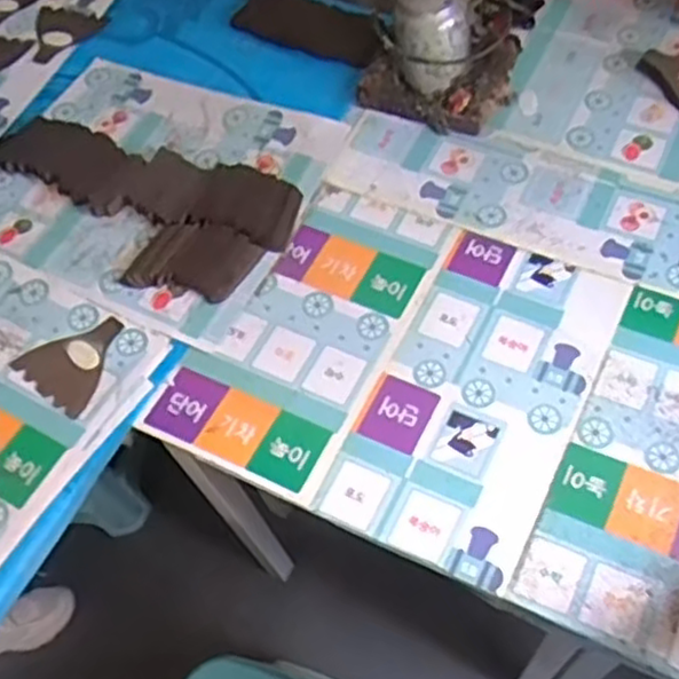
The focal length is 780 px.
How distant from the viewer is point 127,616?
1610 millimetres

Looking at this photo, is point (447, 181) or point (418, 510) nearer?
point (418, 510)

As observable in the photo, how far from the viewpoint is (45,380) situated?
38.42 inches

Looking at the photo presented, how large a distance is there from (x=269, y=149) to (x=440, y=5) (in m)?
0.287

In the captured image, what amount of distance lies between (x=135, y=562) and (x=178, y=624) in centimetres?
16.3

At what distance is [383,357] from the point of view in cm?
95.2

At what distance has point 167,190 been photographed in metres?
1.086

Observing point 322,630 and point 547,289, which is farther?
point 322,630

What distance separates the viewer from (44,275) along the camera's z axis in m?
1.058

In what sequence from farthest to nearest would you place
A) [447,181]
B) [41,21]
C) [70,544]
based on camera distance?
[70,544] → [41,21] → [447,181]

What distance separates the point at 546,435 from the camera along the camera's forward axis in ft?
2.891

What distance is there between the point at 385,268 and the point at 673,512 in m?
0.457

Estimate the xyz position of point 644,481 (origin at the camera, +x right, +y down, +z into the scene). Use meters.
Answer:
(0.337, 0.157, 0.830)

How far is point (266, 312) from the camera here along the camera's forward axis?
1.006 m

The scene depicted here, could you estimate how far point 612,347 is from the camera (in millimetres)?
922

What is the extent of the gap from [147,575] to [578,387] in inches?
43.07

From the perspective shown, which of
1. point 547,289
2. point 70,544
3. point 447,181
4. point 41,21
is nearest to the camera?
point 547,289

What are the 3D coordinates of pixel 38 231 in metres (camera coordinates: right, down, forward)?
(-0.402, -0.141, 1.100)

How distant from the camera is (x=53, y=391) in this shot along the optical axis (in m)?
0.966

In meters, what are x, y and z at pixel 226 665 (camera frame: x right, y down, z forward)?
(-0.150, 0.431, 1.012)

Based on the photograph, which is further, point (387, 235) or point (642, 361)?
point (387, 235)

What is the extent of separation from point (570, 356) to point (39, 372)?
25.39 inches

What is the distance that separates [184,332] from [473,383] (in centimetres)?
36.5
